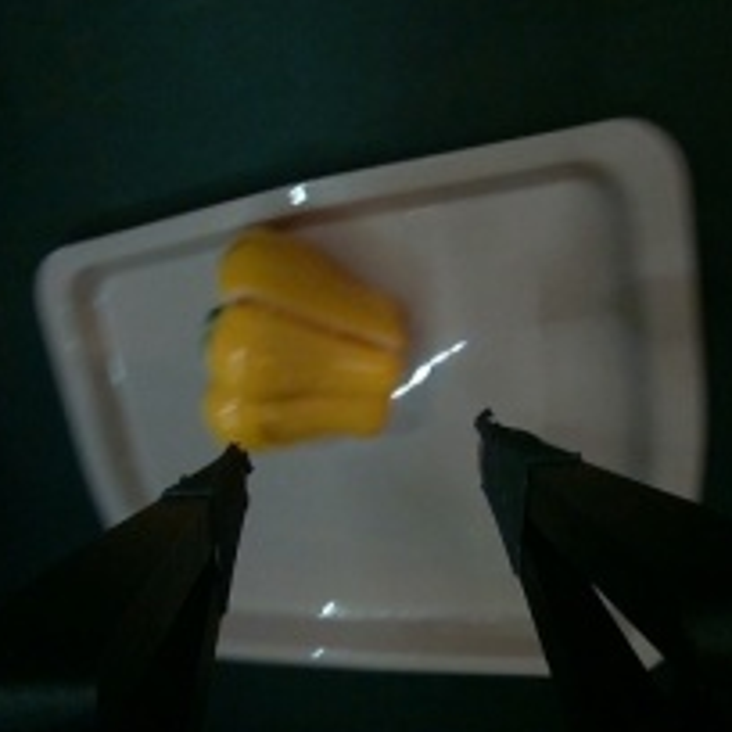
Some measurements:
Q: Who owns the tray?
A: The photo can't show who owns the tray.
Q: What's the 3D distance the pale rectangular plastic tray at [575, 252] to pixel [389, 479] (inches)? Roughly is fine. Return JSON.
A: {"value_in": 4}
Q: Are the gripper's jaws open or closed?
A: The gripper's jaws are open.
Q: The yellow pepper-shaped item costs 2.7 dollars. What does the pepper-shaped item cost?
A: 2.7 dollars
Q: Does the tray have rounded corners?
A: Yes, it does.
